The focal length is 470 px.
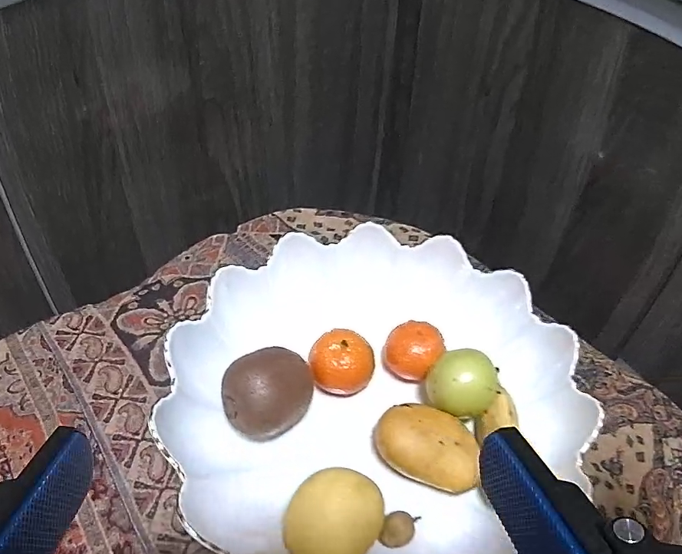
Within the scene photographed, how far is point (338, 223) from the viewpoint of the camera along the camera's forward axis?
0.489 metres

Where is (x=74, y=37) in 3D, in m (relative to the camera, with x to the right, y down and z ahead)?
(-0.199, -0.189, 0.288)

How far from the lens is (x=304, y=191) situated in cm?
57.1

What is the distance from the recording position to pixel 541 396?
0.311 metres

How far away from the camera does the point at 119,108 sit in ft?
1.158

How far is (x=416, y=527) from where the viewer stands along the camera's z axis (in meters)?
0.268

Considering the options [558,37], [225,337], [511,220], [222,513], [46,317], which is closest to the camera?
[222,513]

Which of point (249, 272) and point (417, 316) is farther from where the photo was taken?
point (417, 316)

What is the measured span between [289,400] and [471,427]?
135 mm

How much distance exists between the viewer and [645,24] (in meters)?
0.281

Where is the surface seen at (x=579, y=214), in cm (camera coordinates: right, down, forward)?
(23.5, -6.2, 41.9)

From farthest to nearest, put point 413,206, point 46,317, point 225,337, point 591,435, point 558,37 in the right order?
1. point 413,206
2. point 46,317
3. point 558,37
4. point 225,337
5. point 591,435

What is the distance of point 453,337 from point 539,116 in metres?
0.230

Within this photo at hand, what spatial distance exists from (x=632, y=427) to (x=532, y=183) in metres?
0.253

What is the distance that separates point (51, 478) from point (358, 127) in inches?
21.55

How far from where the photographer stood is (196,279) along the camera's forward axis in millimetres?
414

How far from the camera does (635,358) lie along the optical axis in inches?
16.76

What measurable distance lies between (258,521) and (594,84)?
1.395ft

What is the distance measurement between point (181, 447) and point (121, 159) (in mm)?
267

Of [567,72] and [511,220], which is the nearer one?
[567,72]

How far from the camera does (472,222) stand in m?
0.538

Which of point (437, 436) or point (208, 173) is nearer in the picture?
point (437, 436)

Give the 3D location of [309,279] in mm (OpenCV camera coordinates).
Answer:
(-24, 2, 365)
